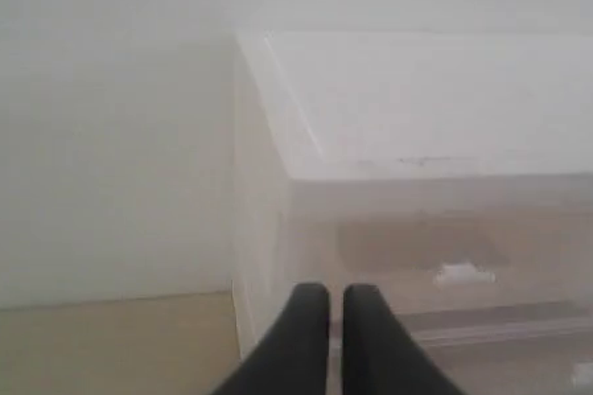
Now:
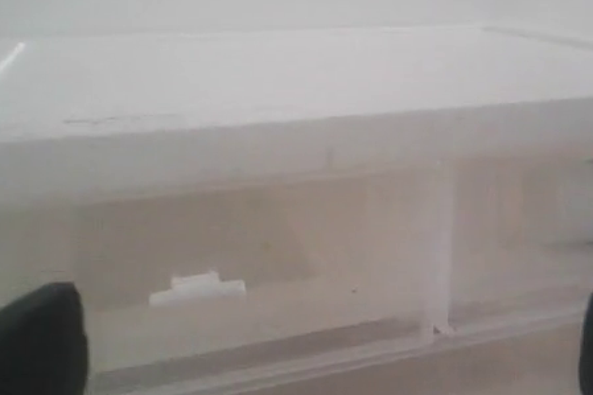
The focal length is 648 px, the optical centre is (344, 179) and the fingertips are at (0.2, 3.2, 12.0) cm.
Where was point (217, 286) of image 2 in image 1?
[476, 274]
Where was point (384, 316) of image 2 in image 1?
[560, 299]
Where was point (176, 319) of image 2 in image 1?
[444, 293]
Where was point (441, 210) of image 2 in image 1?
out of view
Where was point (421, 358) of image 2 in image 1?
[588, 332]
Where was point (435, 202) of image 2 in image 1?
out of view
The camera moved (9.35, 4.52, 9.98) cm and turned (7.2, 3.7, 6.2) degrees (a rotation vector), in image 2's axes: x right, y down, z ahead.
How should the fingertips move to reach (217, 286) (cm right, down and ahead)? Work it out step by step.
Match in image 1: (476, 274)
Lens distortion: small
With the camera's turn undone = (476, 274) rotated by (-7.2, -3.7, -6.2) degrees = (450, 344)
Shift in x = 450 − 217 = 233 px
Pixels from centre = 450 − 344 = 106 px
Depth = (focal length × move right − pixels from centre × move ahead) / shift = (648 × 9.35 − 106 × 9.98) / 233 = (6058.8 − 1057.88) / 233 = 5000.92 / 233 = 21.5 cm
Right of the camera = (x − centre x) × depth / focal length = (217 − 344) × 21.5 / 648 = -4.2 cm
Down from the camera = (y − centre y) × depth / focal length = (286 − 179) × 21.5 / 648 = 3.6 cm
Offset = (right, down, depth) − fingertips = (-4.2, 3.6, 21.5) − (0.2, 3.2, 12.0) = (-4.4, 0.4, 9.5) cm
Between the fingers? no
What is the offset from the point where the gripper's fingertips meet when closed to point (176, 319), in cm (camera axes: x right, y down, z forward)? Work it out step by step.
Match in image 1: (444, 293)
Lens distortion: small
With the camera's turn undone = (444, 293) rotated by (-7.2, -3.7, -6.2) degrees = (420, 368)
Shift in x = 420 − 176 = 244 px
Pixels from centre = 420 − 344 = 76 px
Depth = (focal length × move right − pixels from centre × move ahead) / shift = (648 × 9.35 − 76 × 9.98) / 244 = (6058.8 − 758.48) / 244 = 5300.32 / 244 = 21.7 cm
Right of the camera = (x − centre x) × depth / focal length = (176 − 344) × 21.7 / 648 = -5.6 cm
Down from the camera = (y − centre y) × depth / focal length = (319 − 179) × 21.7 / 648 = 4.7 cm
Offset = (right, down, depth) − fingertips = (-5.6, 4.7, 21.7) − (0.2, 3.2, 12.0) = (-5.8, 1.5, 9.7) cm
Between the fingers? no
